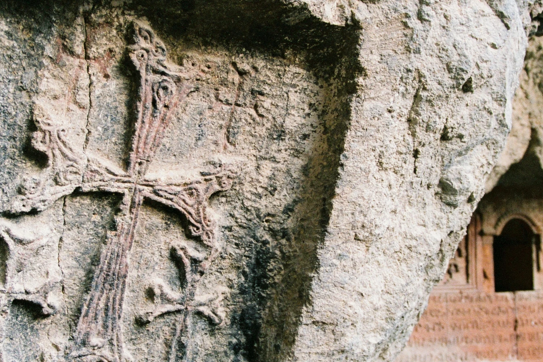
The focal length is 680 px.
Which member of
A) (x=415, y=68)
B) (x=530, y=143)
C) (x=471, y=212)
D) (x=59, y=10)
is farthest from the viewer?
(x=530, y=143)

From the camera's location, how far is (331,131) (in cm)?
186

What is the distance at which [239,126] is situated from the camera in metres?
1.86

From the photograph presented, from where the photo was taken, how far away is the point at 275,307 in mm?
1913

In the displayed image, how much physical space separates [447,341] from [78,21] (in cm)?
337

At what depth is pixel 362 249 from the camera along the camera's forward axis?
1879mm

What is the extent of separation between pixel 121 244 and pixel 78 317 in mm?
211

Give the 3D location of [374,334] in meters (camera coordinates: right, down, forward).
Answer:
(0.30, 0.44, 1.96)

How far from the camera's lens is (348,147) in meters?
1.81

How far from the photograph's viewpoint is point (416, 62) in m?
1.84

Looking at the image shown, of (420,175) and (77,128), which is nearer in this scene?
(77,128)

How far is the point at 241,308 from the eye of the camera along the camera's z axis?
1930mm

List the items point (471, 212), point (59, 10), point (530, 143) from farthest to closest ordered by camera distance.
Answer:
1. point (530, 143)
2. point (471, 212)
3. point (59, 10)

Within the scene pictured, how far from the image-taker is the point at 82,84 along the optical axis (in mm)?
1640

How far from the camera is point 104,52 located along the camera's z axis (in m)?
1.65

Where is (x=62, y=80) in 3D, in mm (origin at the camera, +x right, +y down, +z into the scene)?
(-495, -236, 1611)

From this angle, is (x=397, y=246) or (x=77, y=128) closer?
(x=77, y=128)

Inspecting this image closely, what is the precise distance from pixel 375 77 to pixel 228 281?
2.24ft

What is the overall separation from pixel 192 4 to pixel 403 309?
3.49ft

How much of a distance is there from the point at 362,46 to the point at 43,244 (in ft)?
3.09

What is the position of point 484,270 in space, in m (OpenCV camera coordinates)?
(1.47, 0.62, 4.75)

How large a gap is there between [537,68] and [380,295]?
2350 millimetres
